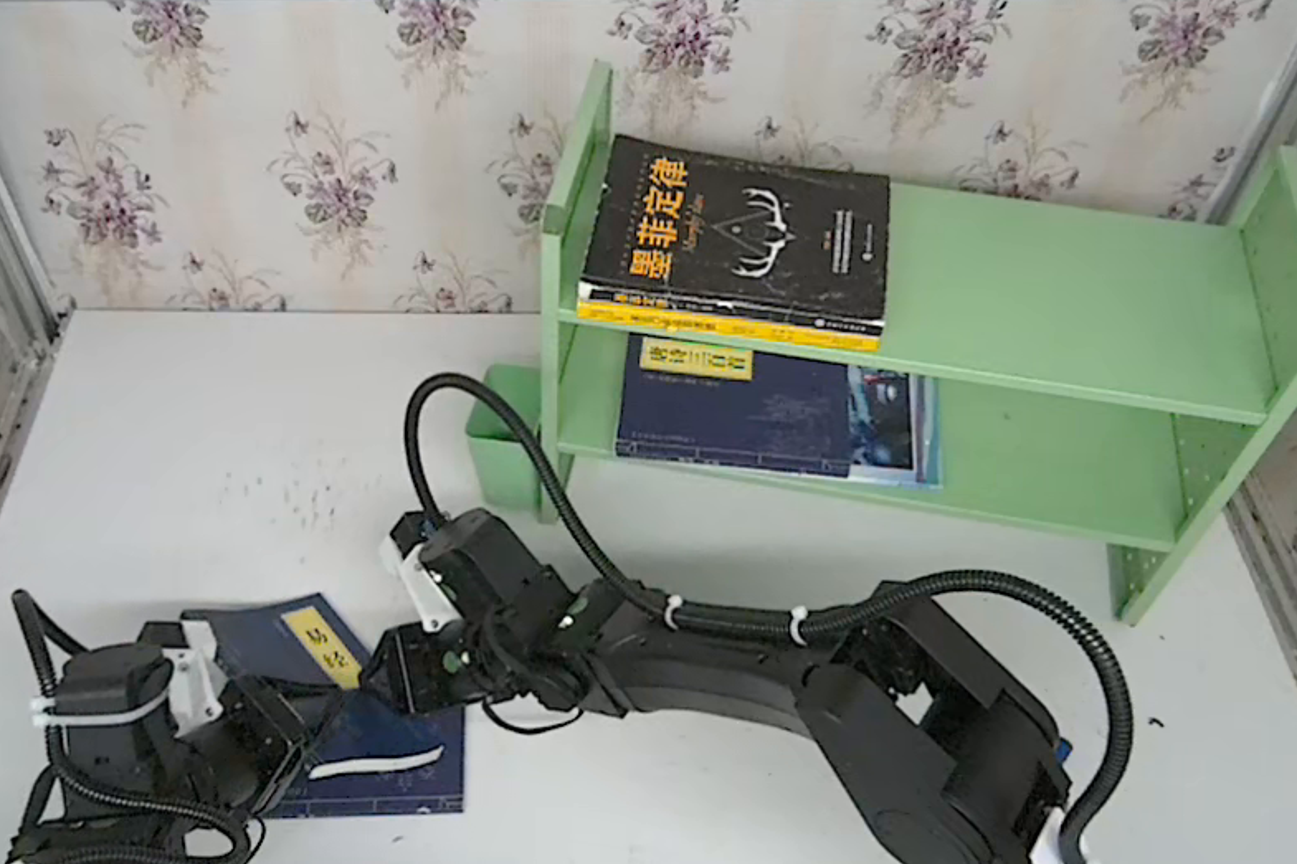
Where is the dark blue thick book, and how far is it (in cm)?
(759, 407), 97.7 cm
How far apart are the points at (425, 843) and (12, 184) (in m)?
0.748
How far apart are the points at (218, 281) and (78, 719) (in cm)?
65.8
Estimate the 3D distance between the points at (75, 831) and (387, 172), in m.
0.714
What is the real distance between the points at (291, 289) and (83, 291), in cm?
21.7
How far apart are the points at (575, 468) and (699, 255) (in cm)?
31.3
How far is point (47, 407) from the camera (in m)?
1.163
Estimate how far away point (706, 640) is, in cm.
67.0
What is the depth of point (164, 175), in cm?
117.0
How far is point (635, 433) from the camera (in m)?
0.961
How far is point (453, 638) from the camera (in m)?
0.855
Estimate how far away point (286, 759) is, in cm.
77.7
